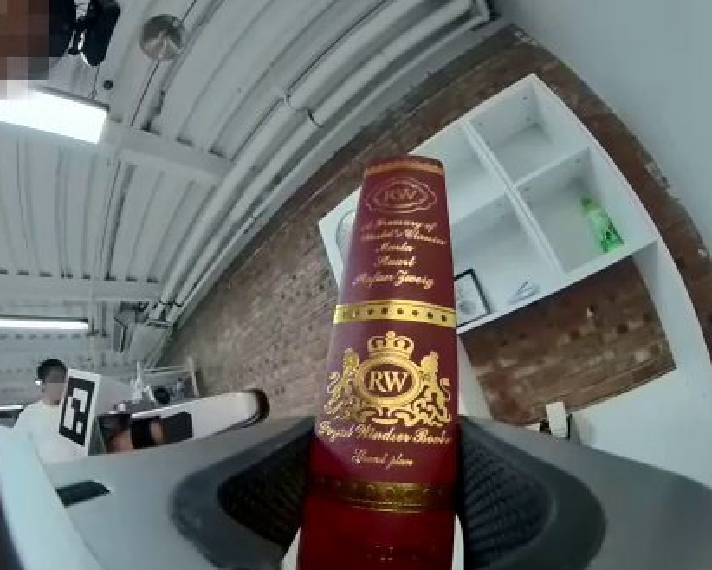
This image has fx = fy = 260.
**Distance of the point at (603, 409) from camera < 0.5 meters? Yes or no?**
No

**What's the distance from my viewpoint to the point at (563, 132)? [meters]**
Approximately 0.63 meters

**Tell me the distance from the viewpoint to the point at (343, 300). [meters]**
Approximately 0.10 meters

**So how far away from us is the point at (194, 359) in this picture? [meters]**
Approximately 2.87 meters

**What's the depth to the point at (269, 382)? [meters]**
Approximately 1.87 meters

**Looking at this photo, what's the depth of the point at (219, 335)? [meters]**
Approximately 2.44 meters

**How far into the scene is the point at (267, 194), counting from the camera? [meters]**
Approximately 1.72 meters

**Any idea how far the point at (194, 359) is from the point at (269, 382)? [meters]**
Approximately 1.64 meters

